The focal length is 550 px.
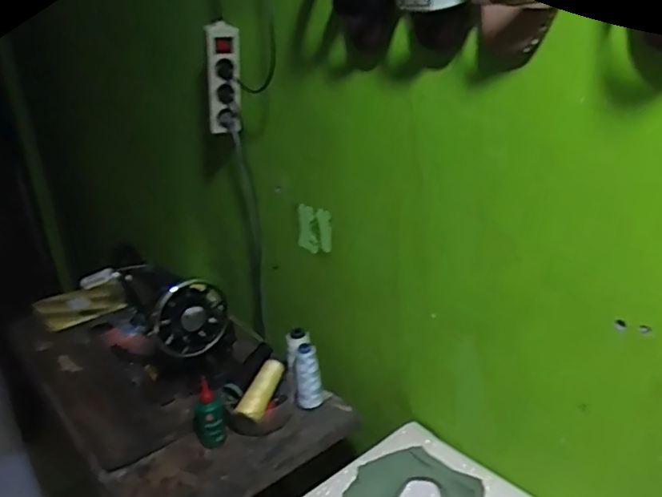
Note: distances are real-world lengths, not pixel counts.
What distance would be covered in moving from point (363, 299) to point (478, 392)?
23.7 centimetres

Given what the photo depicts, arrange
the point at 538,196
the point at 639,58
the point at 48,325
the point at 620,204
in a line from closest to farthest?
the point at 639,58 < the point at 620,204 < the point at 538,196 < the point at 48,325

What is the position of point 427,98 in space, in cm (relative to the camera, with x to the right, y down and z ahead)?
(11.8, -18.1, 67.4)

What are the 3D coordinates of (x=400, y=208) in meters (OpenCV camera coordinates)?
(0.097, -0.055, 0.772)

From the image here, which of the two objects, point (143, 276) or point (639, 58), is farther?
point (143, 276)

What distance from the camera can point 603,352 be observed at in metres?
0.600

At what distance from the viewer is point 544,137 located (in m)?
0.588

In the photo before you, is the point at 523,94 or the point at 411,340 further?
the point at 411,340

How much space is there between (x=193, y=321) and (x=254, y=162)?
294 mm

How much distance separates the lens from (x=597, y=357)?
0.608m

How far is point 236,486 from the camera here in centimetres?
83.1

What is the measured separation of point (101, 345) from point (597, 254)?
0.959 metres

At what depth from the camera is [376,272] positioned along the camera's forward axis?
0.860m

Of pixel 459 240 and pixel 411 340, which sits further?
pixel 411 340

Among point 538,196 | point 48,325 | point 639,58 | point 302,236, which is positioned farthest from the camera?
point 48,325

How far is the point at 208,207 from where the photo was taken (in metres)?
1.219

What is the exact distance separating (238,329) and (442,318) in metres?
0.430

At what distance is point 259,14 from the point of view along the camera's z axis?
89.9 centimetres

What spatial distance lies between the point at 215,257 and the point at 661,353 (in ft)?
3.104

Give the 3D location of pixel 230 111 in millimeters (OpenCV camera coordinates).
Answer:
(-175, -236, 961)

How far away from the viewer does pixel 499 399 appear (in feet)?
2.442

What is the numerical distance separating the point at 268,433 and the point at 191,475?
0.434 feet

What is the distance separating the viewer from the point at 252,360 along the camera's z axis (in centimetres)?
94.2
